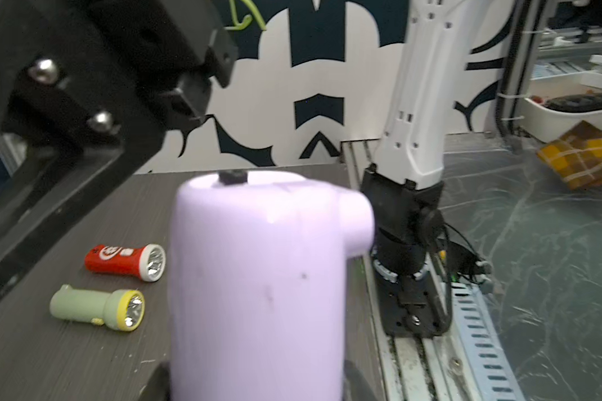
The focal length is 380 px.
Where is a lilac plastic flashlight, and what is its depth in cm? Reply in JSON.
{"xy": [266, 234], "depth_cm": 6.2}
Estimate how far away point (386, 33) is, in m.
0.67
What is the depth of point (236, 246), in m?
0.06
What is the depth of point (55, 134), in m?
0.12
